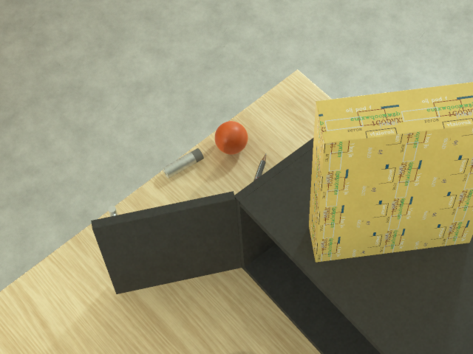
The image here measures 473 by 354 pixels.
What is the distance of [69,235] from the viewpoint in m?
2.290

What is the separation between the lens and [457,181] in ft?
3.705

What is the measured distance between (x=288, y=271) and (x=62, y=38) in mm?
1332

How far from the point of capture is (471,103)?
1.039m

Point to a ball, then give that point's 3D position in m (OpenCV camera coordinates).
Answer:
(230, 137), at (-0.009, -0.066, 1.592)

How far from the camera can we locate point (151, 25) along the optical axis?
2.610 metres

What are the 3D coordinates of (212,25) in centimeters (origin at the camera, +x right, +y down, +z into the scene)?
(-6.5, -41.3, 260.1)

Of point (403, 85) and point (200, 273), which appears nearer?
point (200, 273)

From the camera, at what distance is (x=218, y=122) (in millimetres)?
2439

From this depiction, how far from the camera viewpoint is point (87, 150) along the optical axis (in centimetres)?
241.1

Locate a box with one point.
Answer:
[392, 172]

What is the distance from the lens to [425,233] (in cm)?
124.0

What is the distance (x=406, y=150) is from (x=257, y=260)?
515 mm

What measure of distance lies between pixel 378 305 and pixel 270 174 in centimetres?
24.3

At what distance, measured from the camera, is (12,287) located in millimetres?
1526

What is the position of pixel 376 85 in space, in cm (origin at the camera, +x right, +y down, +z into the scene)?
(36.3, -23.7, 247.7)

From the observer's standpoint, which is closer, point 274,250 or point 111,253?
point 111,253

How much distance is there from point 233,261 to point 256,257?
0.043 m

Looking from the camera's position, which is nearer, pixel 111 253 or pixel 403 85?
pixel 111 253
